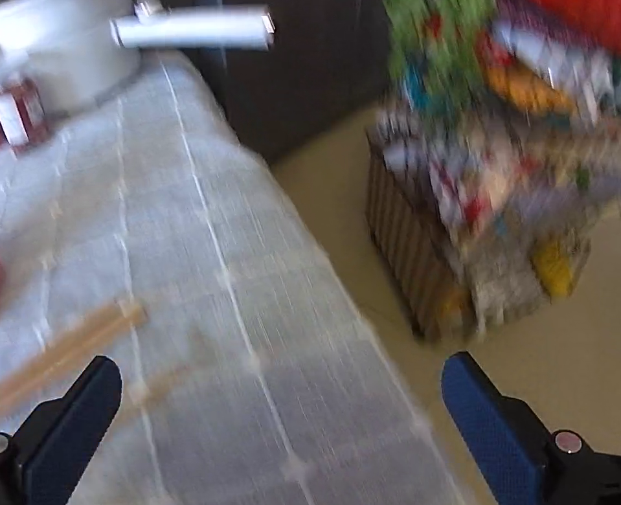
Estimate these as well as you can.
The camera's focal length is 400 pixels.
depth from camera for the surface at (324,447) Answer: 19 centimetres
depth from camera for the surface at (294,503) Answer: 17 centimetres
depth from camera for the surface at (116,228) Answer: 31 centimetres
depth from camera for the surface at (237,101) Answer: 66 centimetres
